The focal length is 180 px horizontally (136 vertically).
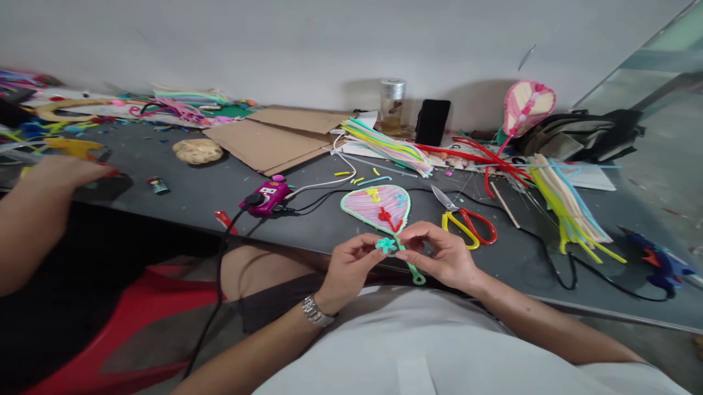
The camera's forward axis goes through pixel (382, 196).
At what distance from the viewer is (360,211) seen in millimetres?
386

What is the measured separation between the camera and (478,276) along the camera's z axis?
22.4 cm

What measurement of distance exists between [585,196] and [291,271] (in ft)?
2.365

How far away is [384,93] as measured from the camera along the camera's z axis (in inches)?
19.22

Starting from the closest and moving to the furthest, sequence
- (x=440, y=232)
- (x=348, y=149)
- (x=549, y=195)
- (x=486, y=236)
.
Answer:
(x=440, y=232) < (x=486, y=236) < (x=549, y=195) < (x=348, y=149)

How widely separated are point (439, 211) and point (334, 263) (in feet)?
0.850

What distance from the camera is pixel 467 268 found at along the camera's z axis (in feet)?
0.721

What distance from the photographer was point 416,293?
0.299 m

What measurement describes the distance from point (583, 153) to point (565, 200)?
263mm

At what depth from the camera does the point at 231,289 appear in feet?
1.105

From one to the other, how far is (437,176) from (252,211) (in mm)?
440

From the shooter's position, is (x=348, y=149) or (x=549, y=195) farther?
(x=348, y=149)

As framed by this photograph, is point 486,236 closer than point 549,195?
Yes

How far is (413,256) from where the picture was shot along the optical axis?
0.737 ft

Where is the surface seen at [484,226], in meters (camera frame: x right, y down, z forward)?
(0.212, 0.084, 0.373)

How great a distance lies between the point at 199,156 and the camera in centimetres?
46.8

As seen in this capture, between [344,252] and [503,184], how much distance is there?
45.5cm

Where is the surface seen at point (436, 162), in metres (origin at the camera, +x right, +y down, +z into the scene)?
(0.152, -0.129, 0.507)

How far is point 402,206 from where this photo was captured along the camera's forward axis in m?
0.394

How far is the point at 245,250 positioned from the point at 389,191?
0.349 m

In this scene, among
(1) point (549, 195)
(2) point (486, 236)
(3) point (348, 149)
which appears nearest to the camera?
(2) point (486, 236)

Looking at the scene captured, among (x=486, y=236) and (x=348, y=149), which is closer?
(x=486, y=236)

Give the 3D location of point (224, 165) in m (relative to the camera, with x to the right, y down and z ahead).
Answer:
(-0.434, -0.113, 0.492)
